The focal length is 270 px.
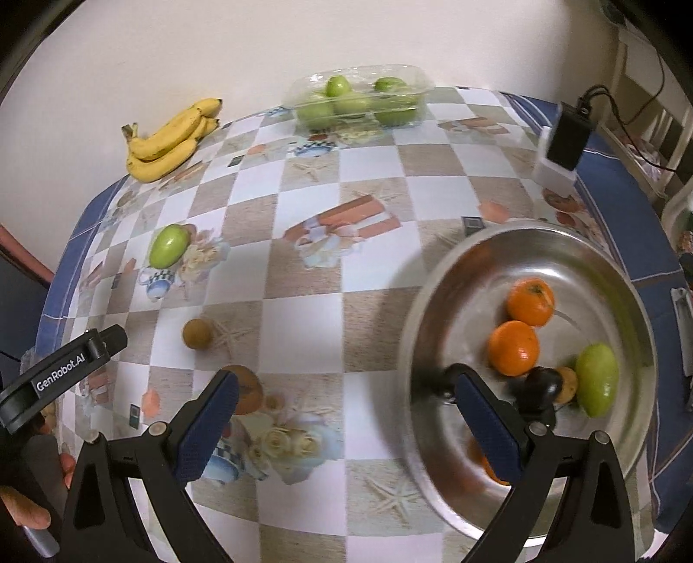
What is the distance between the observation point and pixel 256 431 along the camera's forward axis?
0.560ft

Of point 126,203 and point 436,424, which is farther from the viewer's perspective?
point 126,203

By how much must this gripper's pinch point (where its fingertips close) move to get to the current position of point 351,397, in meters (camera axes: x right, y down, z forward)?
(0.003, 0.031, 0.043)

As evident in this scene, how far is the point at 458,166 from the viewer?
0.792 ft

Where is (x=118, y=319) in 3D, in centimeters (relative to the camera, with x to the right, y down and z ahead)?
(-28.6, 2.8, 24.4)

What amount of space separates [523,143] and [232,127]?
1.549 feet

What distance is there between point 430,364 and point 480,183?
7.53 inches

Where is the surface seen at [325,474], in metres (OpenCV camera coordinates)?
(-0.014, 0.120, 0.152)

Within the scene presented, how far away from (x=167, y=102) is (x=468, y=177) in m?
0.542

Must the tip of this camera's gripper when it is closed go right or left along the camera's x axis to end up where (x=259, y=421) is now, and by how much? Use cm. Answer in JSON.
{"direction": "left", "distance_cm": 6.4}

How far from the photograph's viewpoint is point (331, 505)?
0.141 metres

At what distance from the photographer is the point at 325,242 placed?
22.6 cm

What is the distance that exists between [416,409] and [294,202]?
0.217m

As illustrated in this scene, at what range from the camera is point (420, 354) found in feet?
0.503

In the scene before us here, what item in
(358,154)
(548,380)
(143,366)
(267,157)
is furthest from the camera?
(267,157)

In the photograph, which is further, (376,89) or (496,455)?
(376,89)

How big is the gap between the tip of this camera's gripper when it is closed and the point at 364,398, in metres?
0.053

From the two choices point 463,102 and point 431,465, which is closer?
point 431,465

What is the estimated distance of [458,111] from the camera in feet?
0.954

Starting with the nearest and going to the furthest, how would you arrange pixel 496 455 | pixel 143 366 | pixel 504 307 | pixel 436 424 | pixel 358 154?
pixel 496 455
pixel 436 424
pixel 504 307
pixel 143 366
pixel 358 154

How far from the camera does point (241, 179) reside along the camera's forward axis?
0.291 metres

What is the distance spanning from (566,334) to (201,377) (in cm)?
30.5

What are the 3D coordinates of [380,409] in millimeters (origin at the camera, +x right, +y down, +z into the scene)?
(24, 74, 166)

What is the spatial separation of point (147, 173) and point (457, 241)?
0.506 meters

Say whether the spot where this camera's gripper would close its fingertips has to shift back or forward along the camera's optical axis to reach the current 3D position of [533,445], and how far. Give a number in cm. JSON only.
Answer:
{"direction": "back", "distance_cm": 7.4}

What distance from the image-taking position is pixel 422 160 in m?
0.252

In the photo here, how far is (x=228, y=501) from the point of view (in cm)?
14.8
